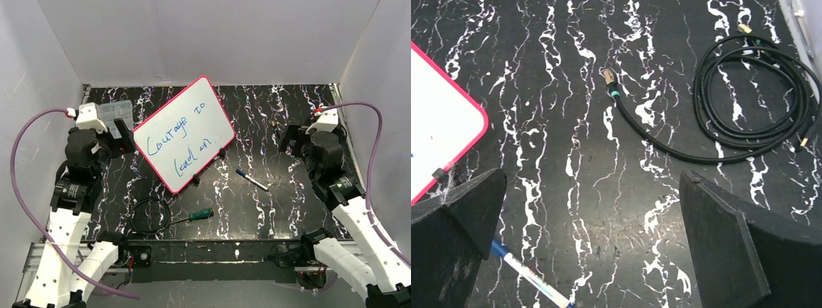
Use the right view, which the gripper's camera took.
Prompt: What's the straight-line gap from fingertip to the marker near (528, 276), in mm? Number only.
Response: 268

